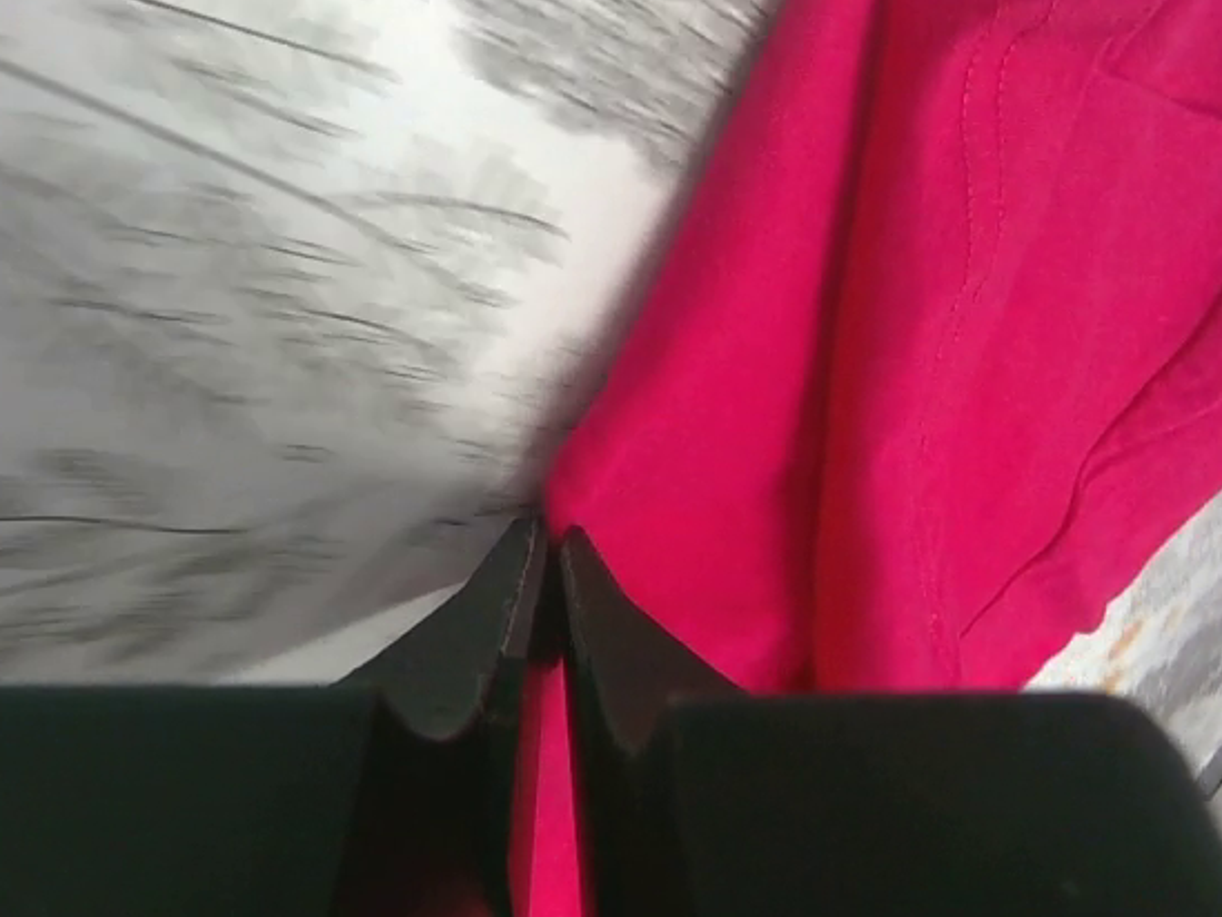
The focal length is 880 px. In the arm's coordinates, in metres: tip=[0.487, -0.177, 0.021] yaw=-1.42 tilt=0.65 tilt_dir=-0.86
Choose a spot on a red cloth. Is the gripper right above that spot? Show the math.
Red cloth: pixel (956, 348)
Going straight down, the gripper lands at: (540, 534)
Gap right in the image ≈ 0.084 m
Gap up in the image ≈ 0.021 m
Image right, in the arm's axes = (cos(yaw), sin(yaw)) = (cos(-1.42), sin(-1.42)) = (0.150, -0.989)
Image up, in the arm's axes = (-sin(yaw), cos(yaw)) = (0.989, 0.150)
Move = gap right × image right + gap up × image up = 0.084 × (0.150, -0.989) + 0.021 × (0.989, 0.150) = (0.033, -0.080) m
New position = tip + move = (0.487, -0.177) + (0.033, -0.080) = (0.520, -0.257) m
Length of the move = √(0.033² + (-0.080)²) = 0.087 m
Lined up (within 0.02 m)? 0.087 ≥ 0.02, so no
